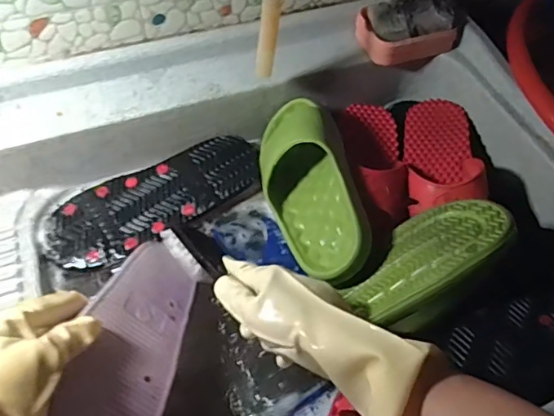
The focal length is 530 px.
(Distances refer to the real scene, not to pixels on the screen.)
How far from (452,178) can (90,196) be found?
0.424 m

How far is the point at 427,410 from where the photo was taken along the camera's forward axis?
380 mm

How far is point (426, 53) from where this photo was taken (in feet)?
2.162

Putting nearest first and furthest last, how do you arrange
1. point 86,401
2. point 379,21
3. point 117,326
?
1. point 86,401
2. point 117,326
3. point 379,21

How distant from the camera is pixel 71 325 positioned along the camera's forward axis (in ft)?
1.344

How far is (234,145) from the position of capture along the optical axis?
0.658 m

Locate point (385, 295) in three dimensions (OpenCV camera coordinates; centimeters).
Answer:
(10.4, 8.4, 50.6)

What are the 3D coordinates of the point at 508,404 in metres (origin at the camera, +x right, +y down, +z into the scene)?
(0.161, 0.136, 0.363)

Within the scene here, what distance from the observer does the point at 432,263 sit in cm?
49.8

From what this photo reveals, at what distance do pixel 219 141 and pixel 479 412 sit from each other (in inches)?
16.86

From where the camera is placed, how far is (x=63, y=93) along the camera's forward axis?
24.42 inches

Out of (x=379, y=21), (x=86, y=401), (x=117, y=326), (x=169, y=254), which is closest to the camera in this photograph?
(x=86, y=401)

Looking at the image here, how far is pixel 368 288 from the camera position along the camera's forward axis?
534mm

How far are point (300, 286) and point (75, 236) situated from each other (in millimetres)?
281

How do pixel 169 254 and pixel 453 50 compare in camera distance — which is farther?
pixel 453 50

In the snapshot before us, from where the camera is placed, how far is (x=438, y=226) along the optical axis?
0.529 meters

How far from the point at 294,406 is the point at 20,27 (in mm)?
474

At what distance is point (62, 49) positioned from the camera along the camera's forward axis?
607 mm

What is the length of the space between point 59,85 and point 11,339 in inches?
13.19

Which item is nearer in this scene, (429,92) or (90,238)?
(90,238)

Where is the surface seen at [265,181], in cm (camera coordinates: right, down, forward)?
(-1.2, -3.0, 59.6)

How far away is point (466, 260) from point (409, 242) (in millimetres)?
77
